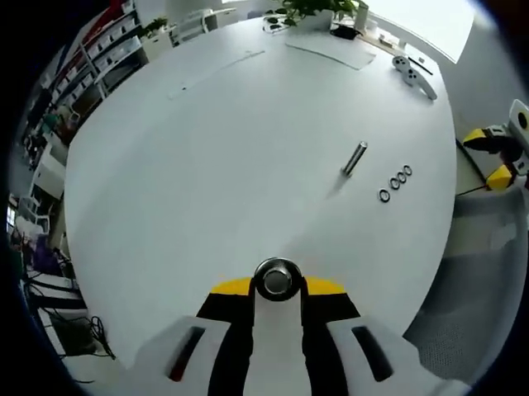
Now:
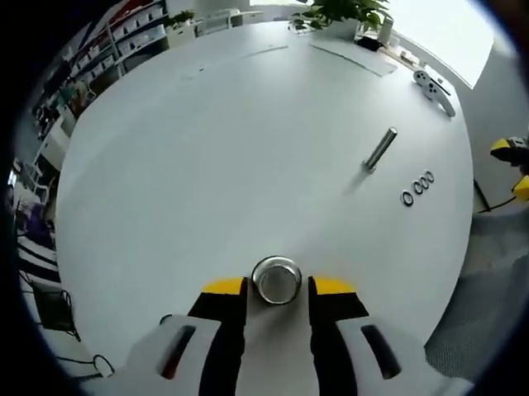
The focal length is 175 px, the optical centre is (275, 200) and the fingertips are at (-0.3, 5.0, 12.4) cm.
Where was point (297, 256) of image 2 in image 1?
[292, 256]
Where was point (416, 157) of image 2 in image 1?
[394, 152]
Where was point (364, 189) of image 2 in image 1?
[344, 192]
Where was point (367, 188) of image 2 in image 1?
[346, 192]
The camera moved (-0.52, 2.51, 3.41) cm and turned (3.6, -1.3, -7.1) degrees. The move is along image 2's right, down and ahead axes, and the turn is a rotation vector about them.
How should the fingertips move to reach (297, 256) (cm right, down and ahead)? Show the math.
Match in image 1: (292, 256)
Lens distortion: small
Corrected for the turn = (292, 256) rotated by (-3.6, 1.3, 7.1) degrees = (289, 270)
Parallax in y = 270 - 256 = 14 px
Pixels from centre = 270 - 200 = 70 px
Depth = (focal length × move down - pixels from centre × move ahead) / parallax = (175 × 2.51 - 70 × 3.41) / 14 = (439.25 - 238.7) / 14 = 200.55 / 14 = 14.3 cm
Right of the camera ≈ 1.9 cm
Down from the camera ≈ 4.8 cm
From the fingertips = (right, down, depth) - fingertips = (1.9, 4.8, 14.3) - (-0.3, 5.0, 12.4) = (2.2, -0.2, 1.9) cm
Between the fingers? no
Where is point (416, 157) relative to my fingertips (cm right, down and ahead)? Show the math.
Match in image 1: (394, 152)
Lens distortion: too large to triangulate
Estimated depth ≈ 18.9 cm
Right of the camera ≈ 20.6 cm
Down from the camera ≈ -6.4 cm
From the fingertips = (right, down, depth) - fingertips = (20.6, -6.4, 18.9) - (-0.3, 5.0, 12.4) = (20.9, -11.4, 6.5) cm
Between the fingers? no
